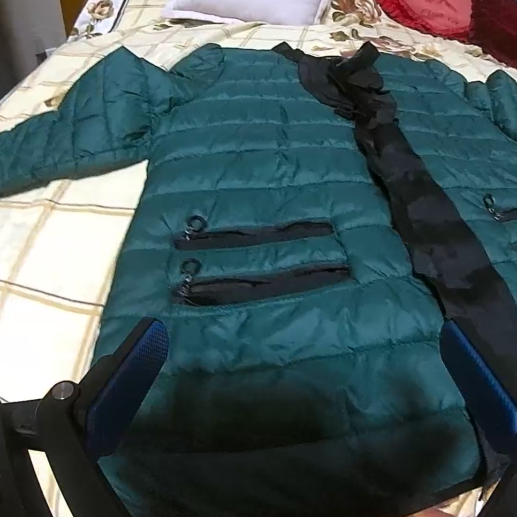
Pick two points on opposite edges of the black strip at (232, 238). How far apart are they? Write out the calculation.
Actual size ≈ 11.1 cm
Edges: (174, 244), (333, 228)
Size in the image = √((333 - 174)² + (244 - 228)²) = 160 px
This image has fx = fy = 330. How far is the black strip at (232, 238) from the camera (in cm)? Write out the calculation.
Depth = focal length · actual size / size in the image = 330 · 11.1 / 160 = 22.9 cm
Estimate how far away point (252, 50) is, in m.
0.444
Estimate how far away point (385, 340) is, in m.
0.163
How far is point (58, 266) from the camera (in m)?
0.215
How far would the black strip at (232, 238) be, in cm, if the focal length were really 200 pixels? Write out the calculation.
Depth = focal length · actual size / size in the image = 200 · 11.1 / 160 = 13.9 cm
